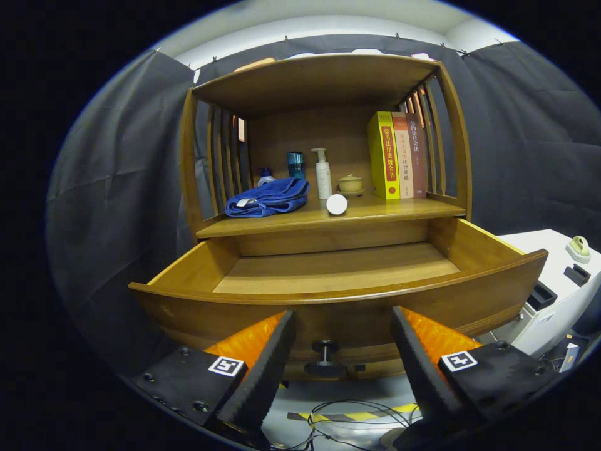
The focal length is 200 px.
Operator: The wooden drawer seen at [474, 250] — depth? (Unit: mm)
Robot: Maybe 243 millimetres.
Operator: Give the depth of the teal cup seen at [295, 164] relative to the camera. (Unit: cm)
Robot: Close to 61.6 centimetres.
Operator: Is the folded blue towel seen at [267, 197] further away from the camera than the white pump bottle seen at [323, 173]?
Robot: No.
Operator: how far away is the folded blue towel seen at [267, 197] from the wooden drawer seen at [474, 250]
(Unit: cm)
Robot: Close to 43.4 centimetres.
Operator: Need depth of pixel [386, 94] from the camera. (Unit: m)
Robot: The depth is 0.444 metres.
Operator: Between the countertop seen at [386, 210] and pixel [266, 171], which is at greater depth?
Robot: The farther one is pixel [266, 171].
